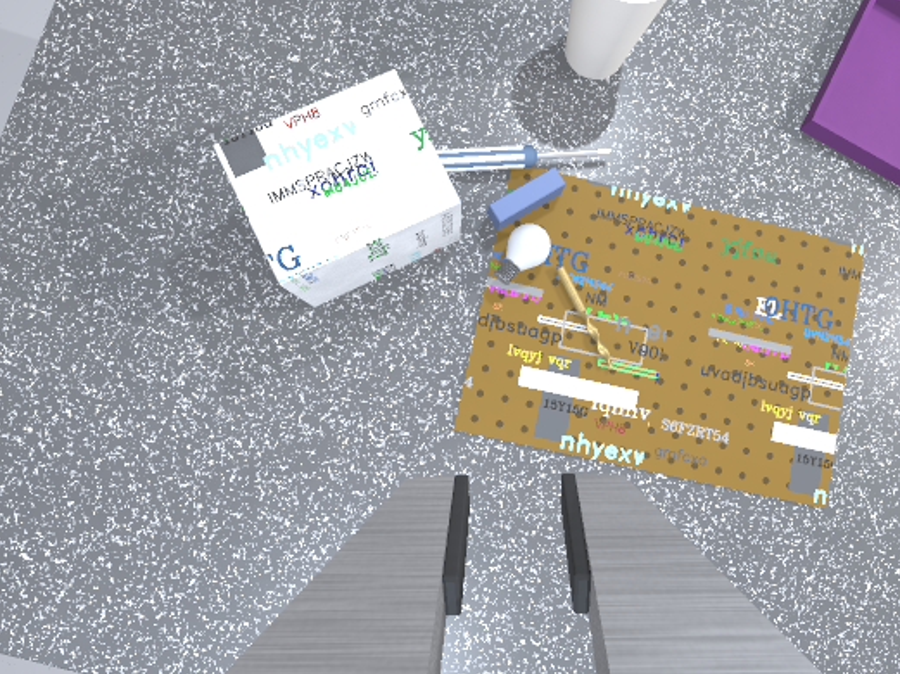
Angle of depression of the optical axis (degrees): 84
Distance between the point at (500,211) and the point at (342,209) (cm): 11.4
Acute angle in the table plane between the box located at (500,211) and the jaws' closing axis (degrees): 31
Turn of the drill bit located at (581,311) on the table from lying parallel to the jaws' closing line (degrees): 64
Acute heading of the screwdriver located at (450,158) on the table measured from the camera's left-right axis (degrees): 5
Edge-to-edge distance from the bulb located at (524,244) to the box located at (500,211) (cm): 0.8
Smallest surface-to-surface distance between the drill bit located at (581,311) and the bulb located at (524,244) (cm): 1.3
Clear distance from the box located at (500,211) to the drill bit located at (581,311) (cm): 4.6
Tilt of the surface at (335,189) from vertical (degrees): 90
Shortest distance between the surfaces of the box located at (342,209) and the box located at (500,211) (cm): 2.6
